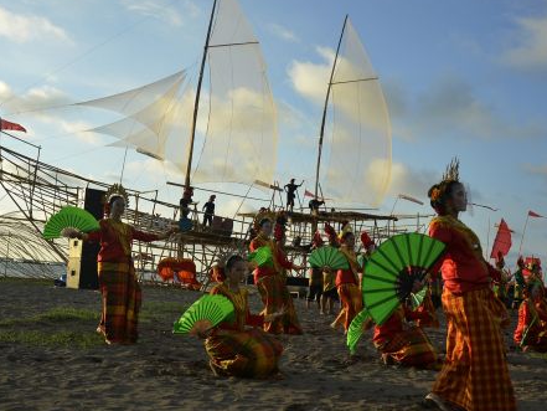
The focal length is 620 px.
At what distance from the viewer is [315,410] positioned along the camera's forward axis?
4.35 m

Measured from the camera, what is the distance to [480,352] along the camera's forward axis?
4.13 meters

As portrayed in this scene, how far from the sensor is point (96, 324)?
9.02 metres

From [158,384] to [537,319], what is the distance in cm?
593

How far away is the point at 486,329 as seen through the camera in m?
4.18

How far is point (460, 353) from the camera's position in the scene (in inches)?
168

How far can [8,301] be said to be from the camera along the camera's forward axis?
39.6 feet

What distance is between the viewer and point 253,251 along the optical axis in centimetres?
912

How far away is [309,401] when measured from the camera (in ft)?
15.3

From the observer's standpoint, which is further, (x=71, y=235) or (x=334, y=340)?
(x=334, y=340)

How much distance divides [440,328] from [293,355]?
19.0 feet

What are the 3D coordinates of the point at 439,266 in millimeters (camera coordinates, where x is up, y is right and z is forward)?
(-443, 1211, 4443)

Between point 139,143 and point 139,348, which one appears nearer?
point 139,348

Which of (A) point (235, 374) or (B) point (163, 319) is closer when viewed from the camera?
(A) point (235, 374)

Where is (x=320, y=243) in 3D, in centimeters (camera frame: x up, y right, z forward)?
(-92, 113, 1473)

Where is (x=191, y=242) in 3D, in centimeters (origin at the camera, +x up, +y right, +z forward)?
(-151, -330, 2516)

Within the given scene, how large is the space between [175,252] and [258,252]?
1631 cm

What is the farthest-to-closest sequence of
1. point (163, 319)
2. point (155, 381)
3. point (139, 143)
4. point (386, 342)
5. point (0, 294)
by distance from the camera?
point (139, 143) → point (0, 294) → point (163, 319) → point (386, 342) → point (155, 381)

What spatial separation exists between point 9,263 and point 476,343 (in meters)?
20.2

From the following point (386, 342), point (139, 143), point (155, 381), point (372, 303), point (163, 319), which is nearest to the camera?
point (372, 303)

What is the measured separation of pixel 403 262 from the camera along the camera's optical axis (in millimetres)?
4389

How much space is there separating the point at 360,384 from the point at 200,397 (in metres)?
1.55

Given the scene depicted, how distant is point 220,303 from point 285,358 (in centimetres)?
184
